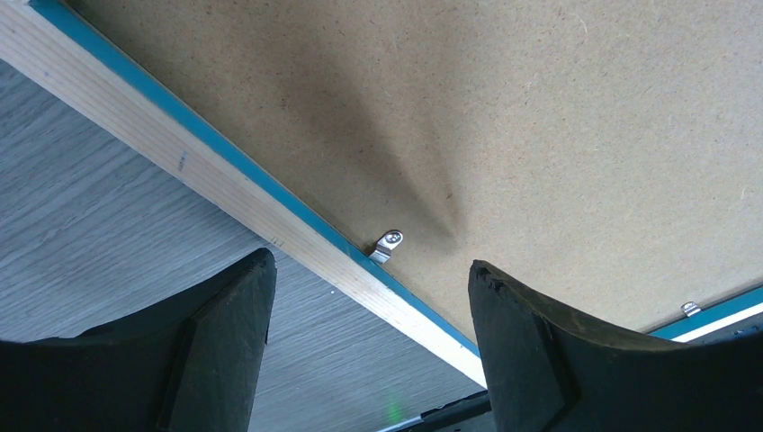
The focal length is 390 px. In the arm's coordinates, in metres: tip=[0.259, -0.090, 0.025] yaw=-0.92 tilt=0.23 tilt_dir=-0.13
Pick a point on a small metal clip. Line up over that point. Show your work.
Small metal clip: at (387, 244)
Going straight down, the gripper lands at: (368, 239)
Error right in the image ≈ 0.008 m
Error up in the image ≈ -0.002 m
Image right, in the arm's axes = (cos(yaw), sin(yaw)) = (cos(-0.92), sin(-0.92)) = (0.606, -0.796)
Image up, in the arm's axes = (-sin(yaw), cos(yaw)) = (0.796, 0.606)
Move = error right × image right + error up × image up = 0.008 × (0.606, -0.796) + (-0.002) × (0.796, 0.606) = (0.003, -0.008) m
New position = tip + move = (0.259, -0.090) + (0.003, -0.008) = (0.262, -0.098) m
Distance to move = √(0.003² + (-0.008)²) = 0.009 m
Already lined up (within 0.02 m)? 0.009 < 0.02, so yes
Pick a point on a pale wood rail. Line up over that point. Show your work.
Pale wood rail: at (225, 180)
Going straight down, the gripper lands at: (368, 239)
Error right in the image ≈ -0.044 m
Error up in the image ≈ 0.044 m
Image right, in the arm's axes = (cos(yaw), sin(yaw)) = (cos(-0.92), sin(-0.92)) = (0.606, -0.796)
Image up, in the arm's axes = (-sin(yaw), cos(yaw)) = (0.796, 0.606)
Move = error right × image right + error up × image up = -0.044 × (0.606, -0.796) + 0.044 × (0.796, 0.606) = (0.008, 0.062) m
New position = tip + move = (0.259, -0.090) + (0.008, 0.062) = (0.267, -0.028) m
Distance to move = √(0.008² + 0.062²) = 0.063 m
Already lined up (within 0.02 m)? 0.063 ≥ 0.02, so no
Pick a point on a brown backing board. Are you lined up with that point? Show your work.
Brown backing board: at (540, 135)
Going straight down, the gripper lands at: (368, 239)
Error right in the image ≈ 0.061 m
Error up in the image ≈ 0.045 m
Image right, in the arm's axes = (cos(yaw), sin(yaw)) = (cos(-0.92), sin(-0.92)) = (0.606, -0.796)
Image up, in the arm's axes = (-sin(yaw), cos(yaw)) = (0.796, 0.606)
Move = error right × image right + error up × image up = 0.061 × (0.606, -0.796) + 0.045 × (0.796, 0.606) = (0.073, -0.021) m
New position = tip + move = (0.259, -0.090) + (0.073, -0.021) = (0.332, -0.111) m
Distance to move = √(0.073² + (-0.021)²) = 0.076 m
Lined up (within 0.02 m)? 0.076 ≥ 0.02, so no
